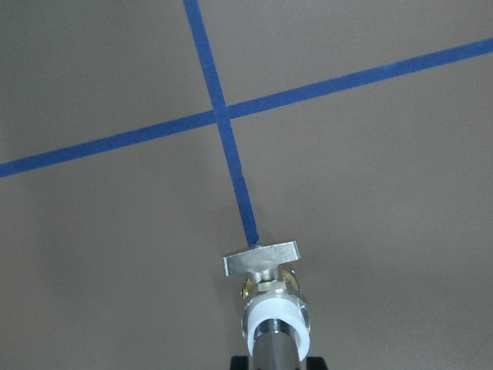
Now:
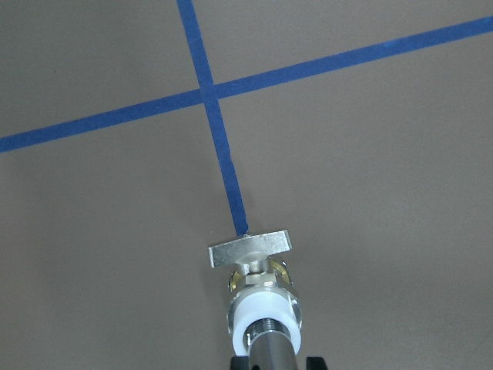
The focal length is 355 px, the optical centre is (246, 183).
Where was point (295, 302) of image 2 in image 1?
[304, 307]
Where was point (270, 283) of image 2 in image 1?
[281, 290]
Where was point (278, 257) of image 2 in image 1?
[288, 265]
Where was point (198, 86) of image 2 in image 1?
[211, 108]
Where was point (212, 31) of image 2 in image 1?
[224, 58]
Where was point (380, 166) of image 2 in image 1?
[381, 179]
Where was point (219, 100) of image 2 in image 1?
[231, 120]
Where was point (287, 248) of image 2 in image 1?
[296, 258]
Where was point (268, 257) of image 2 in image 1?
[278, 266]
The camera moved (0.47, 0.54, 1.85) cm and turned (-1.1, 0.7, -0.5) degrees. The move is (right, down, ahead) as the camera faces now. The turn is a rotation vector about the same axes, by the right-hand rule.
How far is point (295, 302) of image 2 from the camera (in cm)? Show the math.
Match in image 1: (304, 307)
Lens distortion: small
Corrected for the turn = (304, 307) rotated by (1.1, -0.7, 0.5) degrees = (298, 300)
Parallax in x = 298 - 295 = 3 px, too small to triangulate
Depth: about 19.4 cm
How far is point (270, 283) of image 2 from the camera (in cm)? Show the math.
Match in image 1: (281, 290)
Lens distortion: small
Corrected for the turn = (281, 290) rotated by (1.1, -0.7, 0.5) degrees = (276, 283)
Parallax in x = 276 - 270 = 6 px, too small to triangulate
Depth: about 19.8 cm
